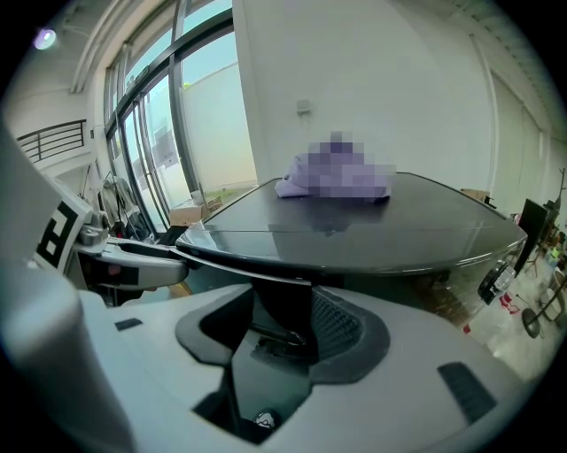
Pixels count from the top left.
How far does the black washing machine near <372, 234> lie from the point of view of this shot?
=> 0.112 metres
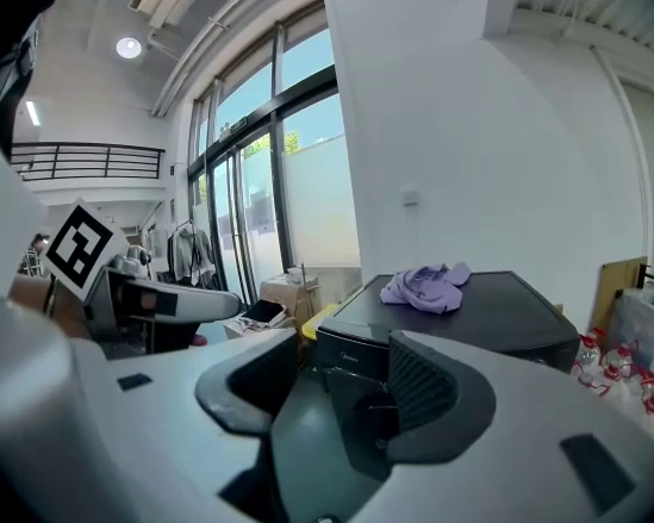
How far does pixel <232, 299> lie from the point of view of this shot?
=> 0.156 metres
